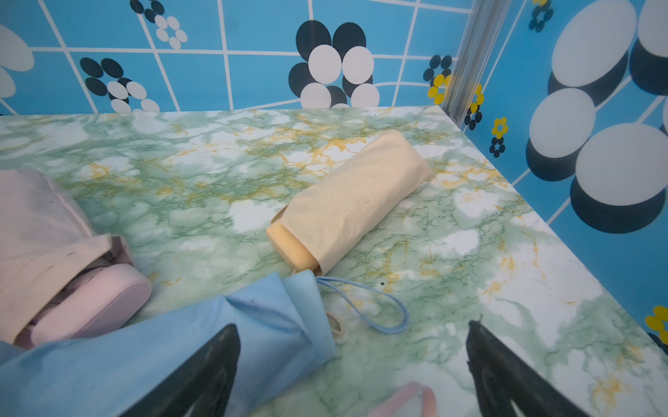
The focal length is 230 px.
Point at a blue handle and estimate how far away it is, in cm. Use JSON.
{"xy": [323, 280], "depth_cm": 18.7}
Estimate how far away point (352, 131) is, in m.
0.357
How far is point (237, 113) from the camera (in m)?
0.365
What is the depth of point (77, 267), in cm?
14.8
